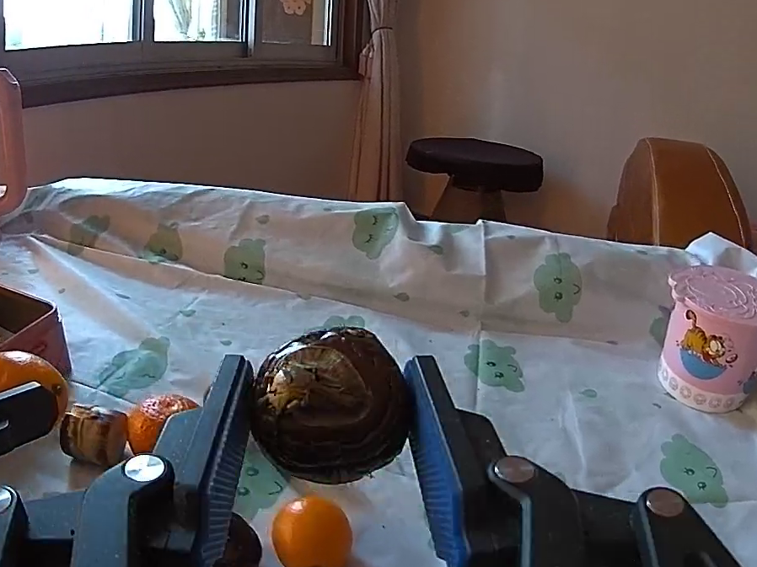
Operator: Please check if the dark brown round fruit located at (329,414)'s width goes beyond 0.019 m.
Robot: yes
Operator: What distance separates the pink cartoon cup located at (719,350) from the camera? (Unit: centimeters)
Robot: about 28 cm
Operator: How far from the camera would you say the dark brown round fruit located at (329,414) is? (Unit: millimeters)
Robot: about 100 mm
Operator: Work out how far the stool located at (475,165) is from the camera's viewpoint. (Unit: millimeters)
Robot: about 2009 mm
